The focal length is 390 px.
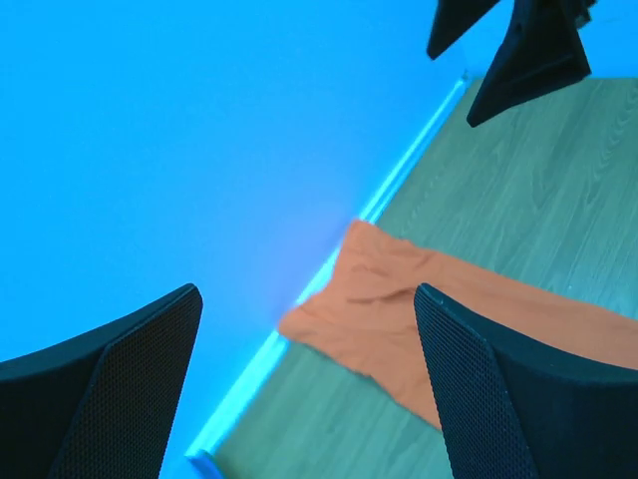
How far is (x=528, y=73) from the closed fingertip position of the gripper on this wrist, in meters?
0.215

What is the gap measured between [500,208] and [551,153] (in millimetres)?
134

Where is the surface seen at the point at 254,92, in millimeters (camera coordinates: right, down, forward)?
(-87, -198, 504)

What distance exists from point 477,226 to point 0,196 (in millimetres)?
605

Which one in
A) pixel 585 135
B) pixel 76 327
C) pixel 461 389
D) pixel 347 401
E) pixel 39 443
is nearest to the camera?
pixel 39 443

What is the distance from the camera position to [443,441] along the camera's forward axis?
46.2cm

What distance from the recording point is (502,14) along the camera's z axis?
0.739 m

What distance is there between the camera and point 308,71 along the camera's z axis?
556 millimetres

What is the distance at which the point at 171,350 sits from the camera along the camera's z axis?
0.122m

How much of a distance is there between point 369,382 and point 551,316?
253 mm

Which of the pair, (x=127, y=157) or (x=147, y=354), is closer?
(x=147, y=354)

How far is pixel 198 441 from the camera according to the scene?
596 millimetres

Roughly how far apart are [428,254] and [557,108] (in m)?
0.373

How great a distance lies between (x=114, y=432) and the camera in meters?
0.089

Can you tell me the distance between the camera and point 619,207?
0.537m

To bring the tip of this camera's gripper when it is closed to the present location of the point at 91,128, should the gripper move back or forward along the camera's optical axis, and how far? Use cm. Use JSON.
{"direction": "forward", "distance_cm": 23.8}

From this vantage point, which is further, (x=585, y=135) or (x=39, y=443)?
(x=585, y=135)

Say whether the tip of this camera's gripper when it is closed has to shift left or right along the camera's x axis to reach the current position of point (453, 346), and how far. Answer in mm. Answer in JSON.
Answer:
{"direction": "right", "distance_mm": 42}

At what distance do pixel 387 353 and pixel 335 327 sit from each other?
0.099 meters

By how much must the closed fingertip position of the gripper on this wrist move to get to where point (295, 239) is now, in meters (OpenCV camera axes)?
(-0.037, -0.025, 0.484)

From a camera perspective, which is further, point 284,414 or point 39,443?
point 284,414

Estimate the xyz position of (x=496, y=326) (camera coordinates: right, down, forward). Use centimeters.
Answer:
(4.5, 2.1, 10.0)

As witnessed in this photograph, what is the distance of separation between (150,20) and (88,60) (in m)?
0.077

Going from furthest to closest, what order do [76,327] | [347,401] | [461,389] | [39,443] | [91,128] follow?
[347,401], [76,327], [91,128], [461,389], [39,443]

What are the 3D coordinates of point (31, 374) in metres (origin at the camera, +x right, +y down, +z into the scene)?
(-0.050, 0.022, 0.066)

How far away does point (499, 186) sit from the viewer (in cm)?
64.9

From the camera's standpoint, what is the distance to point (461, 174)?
0.704 metres
